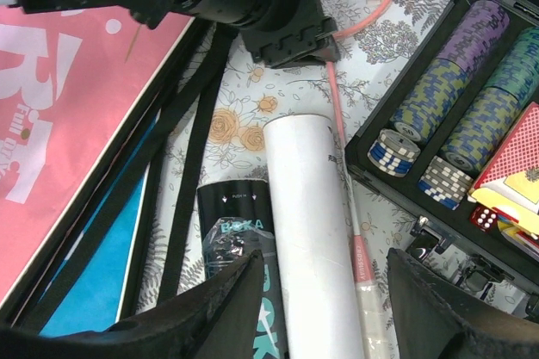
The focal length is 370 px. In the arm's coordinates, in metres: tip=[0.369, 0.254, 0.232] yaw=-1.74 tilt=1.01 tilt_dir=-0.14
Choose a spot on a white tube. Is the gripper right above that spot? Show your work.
White tube: at (311, 232)
Where the gripper would land: (337, 260)
Error right in the image ≈ -0.021 m
Error up in the image ≈ 0.024 m
Image right, in the arm's axes = (cos(yaw), sin(yaw)) = (cos(-1.74), sin(-1.74)) = (-0.168, -0.986)
Image up, in the arm's axes = (-sin(yaw), cos(yaw)) = (0.986, -0.168)
Move = error right × image right + error up × image up = -0.021 × (-0.168, -0.986) + 0.024 × (0.986, -0.168) = (0.027, 0.017) m
New position = tip + move = (0.369, 0.254) + (0.027, 0.017) = (0.396, 0.271) m
Length of the move = √(0.027² + 0.017²) = 0.032 m
Lined up (within 0.02 m)? 0.032 ≥ 0.02, so no
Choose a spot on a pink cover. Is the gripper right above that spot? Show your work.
Pink cover: at (71, 64)
Where the gripper would land: (337, 260)
Error right in the image ≈ -0.259 m
Error up in the image ≈ 0.193 m
Image right, in the arm's axes = (cos(yaw), sin(yaw)) = (cos(-1.74), sin(-1.74)) = (-0.168, -0.986)
Image up, in the arm's axes = (-sin(yaw), cos(yaw)) = (0.986, -0.168)
Move = error right × image right + error up × image up = -0.259 × (-0.168, -0.986) + 0.193 × (0.986, -0.168) = (0.234, 0.223) m
New position = tip + move = (0.369, 0.254) + (0.234, 0.223) = (0.603, 0.477) m
Length of the move = √(0.234² + 0.223²) = 0.323 m
Lined up (within 0.02 m)? 0.323 ≥ 0.02, so no
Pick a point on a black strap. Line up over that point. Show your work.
Black strap: at (202, 120)
Where the gripper would land: (337, 260)
Error right in the image ≈ -0.143 m
Error up in the image ≈ 0.148 m
Image right, in the arm's axes = (cos(yaw), sin(yaw)) = (cos(-1.74), sin(-1.74)) = (-0.168, -0.986)
Image up, in the arm's axes = (-sin(yaw), cos(yaw)) = (0.986, -0.168)
Move = error right × image right + error up × image up = -0.143 × (-0.168, -0.986) + 0.148 × (0.986, -0.168) = (0.170, 0.116) m
New position = tip + move = (0.369, 0.254) + (0.170, 0.116) = (0.539, 0.370) m
Length of the move = √(0.170² + 0.116²) = 0.206 m
Lined up before the move (within 0.02 m)? 0.206 ≥ 0.02, so no
